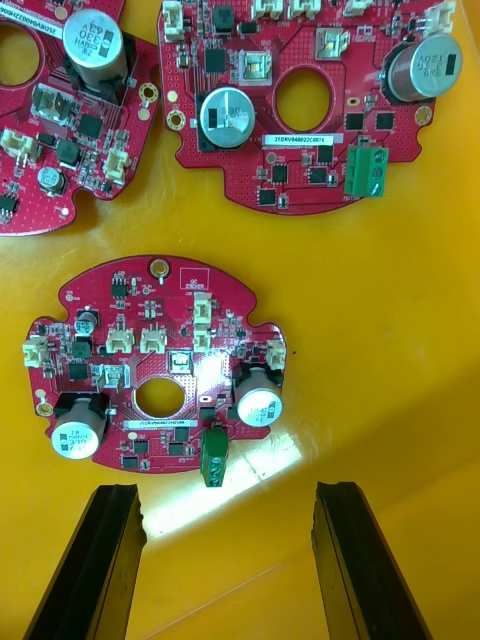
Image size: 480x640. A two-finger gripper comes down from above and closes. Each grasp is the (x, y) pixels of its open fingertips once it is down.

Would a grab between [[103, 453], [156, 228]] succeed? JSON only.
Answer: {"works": true}

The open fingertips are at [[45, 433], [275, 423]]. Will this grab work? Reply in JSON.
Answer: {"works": true}

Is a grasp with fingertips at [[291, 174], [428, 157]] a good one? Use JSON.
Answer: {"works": true}

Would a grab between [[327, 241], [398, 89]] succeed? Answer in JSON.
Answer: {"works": false, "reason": "blocked"}

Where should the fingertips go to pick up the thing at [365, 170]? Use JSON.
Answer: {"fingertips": [[319, 171], [400, 170]]}

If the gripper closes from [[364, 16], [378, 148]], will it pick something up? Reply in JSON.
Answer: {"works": false, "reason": "slips"}

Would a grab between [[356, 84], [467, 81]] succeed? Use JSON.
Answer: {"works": true}

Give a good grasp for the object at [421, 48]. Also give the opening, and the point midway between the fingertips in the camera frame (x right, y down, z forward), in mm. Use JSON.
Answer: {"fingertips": [[407, 2], [418, 136]], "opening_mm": 39, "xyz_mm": [59, -77, 125]}

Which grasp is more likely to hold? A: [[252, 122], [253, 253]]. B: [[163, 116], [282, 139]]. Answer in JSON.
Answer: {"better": "B", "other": "finger_hits_object"}

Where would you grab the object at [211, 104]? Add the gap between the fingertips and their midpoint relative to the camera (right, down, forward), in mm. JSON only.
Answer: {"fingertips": [[193, 58], [252, 174]], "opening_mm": 38, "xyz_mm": [-2, -61, 125]}

